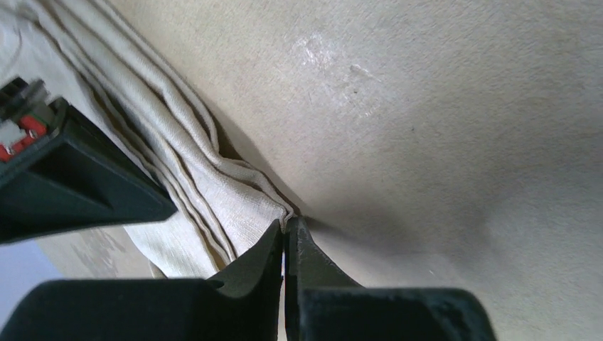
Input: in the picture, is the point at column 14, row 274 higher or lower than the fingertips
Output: In the picture, the point at column 14, row 274 appears lower than the fingertips.
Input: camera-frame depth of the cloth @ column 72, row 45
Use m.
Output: Its depth is about 0.184 meters.
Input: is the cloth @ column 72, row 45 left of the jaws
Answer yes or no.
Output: Yes.
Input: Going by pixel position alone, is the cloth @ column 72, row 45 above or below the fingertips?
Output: In the photo, the cloth @ column 72, row 45 is above the fingertips.
